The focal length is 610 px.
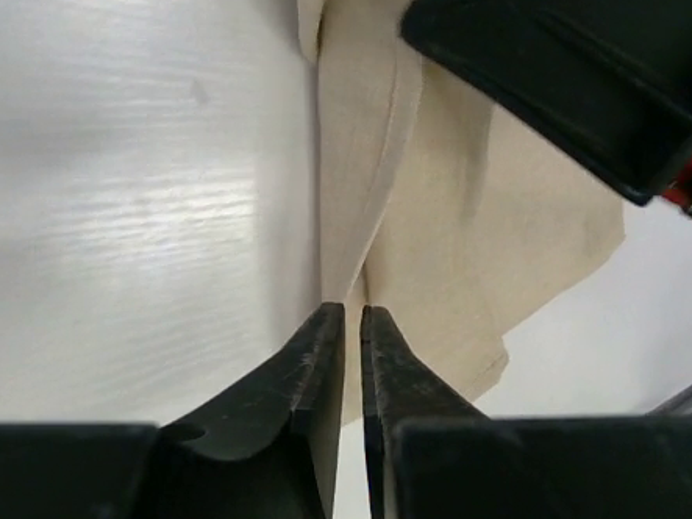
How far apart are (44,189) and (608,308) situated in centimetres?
38.6

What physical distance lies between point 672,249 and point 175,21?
43.6cm

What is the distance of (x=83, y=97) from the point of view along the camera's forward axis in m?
0.179

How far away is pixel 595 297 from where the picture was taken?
42.1 centimetres

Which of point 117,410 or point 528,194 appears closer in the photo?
point 117,410

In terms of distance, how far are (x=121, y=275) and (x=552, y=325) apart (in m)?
0.283

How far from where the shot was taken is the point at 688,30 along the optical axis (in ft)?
0.469

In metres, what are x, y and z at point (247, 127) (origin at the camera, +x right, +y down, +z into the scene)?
(-0.034, -0.046, 0.214)

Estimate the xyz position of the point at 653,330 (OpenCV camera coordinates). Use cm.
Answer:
(26.5, 6.1, 51.2)

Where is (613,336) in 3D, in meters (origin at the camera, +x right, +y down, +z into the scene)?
(0.205, 0.059, 0.459)

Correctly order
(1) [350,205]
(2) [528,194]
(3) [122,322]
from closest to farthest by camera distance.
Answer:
1. (3) [122,322]
2. (1) [350,205]
3. (2) [528,194]

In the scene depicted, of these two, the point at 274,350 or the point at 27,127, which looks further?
the point at 27,127

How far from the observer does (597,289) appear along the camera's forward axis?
0.418 m

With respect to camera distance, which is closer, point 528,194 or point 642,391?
point 528,194

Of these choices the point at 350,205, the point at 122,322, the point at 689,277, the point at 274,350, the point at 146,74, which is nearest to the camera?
the point at 274,350

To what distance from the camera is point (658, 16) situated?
14.4 cm

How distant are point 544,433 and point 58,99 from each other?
0.578 feet

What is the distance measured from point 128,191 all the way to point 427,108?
0.410 feet

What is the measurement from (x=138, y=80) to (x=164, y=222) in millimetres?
47

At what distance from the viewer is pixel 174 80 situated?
7.60 inches

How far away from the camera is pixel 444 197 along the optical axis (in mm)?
278

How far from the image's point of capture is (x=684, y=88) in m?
0.149

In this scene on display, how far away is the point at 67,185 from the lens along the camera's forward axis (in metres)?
0.184
